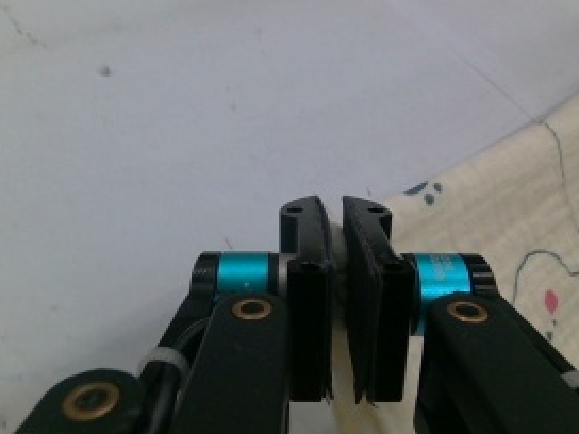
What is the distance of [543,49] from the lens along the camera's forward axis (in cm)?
30.1

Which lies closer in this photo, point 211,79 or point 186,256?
point 186,256

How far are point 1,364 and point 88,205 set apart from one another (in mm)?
58

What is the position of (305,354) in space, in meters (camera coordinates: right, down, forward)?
(0.003, 0.024, 0.082)

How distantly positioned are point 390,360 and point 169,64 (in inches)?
7.05

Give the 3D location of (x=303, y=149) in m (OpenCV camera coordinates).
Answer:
(0.006, -0.029, 0.202)

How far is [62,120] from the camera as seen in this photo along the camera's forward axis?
18.2cm

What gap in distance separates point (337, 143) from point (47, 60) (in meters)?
0.132

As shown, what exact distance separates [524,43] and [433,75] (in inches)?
3.65

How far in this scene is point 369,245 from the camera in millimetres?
89

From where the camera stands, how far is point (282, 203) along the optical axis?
18.3 cm

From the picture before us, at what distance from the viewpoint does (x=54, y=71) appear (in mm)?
197

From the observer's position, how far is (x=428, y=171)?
21.2 cm

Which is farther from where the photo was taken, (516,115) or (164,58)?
(516,115)

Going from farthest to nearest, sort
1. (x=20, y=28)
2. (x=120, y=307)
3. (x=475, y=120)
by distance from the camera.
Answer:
1. (x=475, y=120)
2. (x=20, y=28)
3. (x=120, y=307)

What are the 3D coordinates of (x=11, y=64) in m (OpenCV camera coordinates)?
(-0.118, -0.065, 0.194)

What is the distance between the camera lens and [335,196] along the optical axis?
19.1cm

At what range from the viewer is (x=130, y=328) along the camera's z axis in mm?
142

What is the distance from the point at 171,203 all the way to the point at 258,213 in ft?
0.108

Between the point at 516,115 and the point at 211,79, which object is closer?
the point at 211,79

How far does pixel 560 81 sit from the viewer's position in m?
0.282

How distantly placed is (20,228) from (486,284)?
14.4cm

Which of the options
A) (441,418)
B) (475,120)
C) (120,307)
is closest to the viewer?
(441,418)
